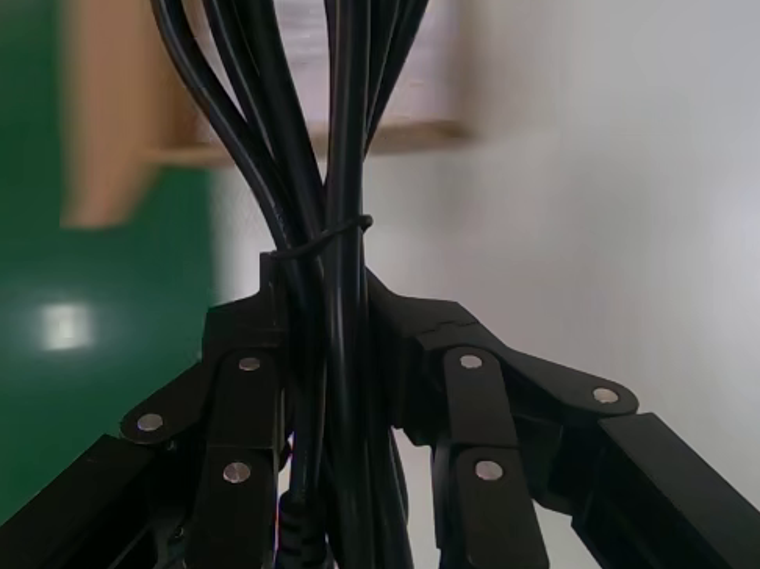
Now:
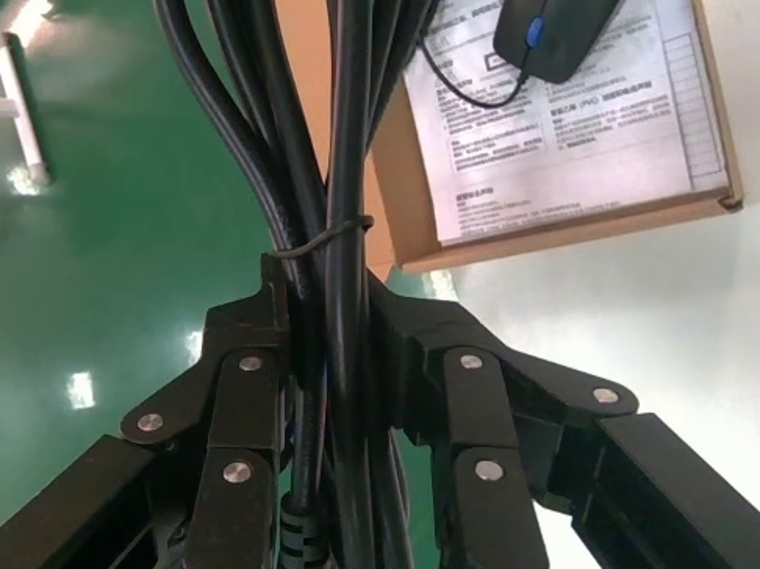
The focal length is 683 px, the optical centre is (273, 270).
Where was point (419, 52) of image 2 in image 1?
out of view
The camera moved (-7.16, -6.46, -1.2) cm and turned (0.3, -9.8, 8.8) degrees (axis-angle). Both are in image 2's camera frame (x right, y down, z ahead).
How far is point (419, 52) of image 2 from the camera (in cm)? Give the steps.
Same point in image 1: out of view, so can't triangulate
Depth ~ 43.8 cm
